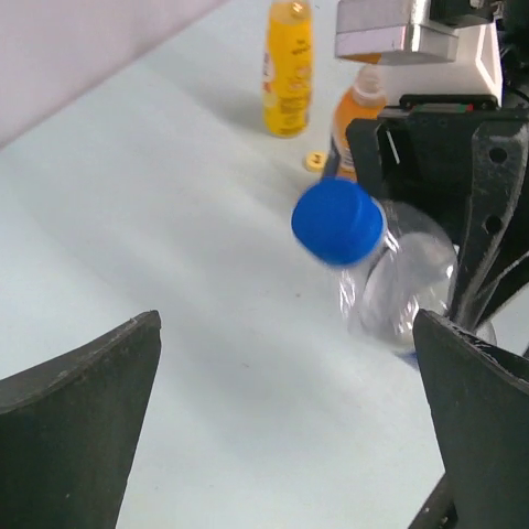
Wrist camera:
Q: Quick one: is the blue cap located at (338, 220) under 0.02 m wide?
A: no
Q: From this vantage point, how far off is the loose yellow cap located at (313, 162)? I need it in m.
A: It's 0.602 m away.
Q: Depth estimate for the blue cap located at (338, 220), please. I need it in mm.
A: It's roughly 152 mm from the lens.
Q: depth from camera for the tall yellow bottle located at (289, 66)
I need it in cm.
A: Somewhere near 51.8 cm.
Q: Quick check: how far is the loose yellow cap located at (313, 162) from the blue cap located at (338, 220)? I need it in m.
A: About 0.469 m.
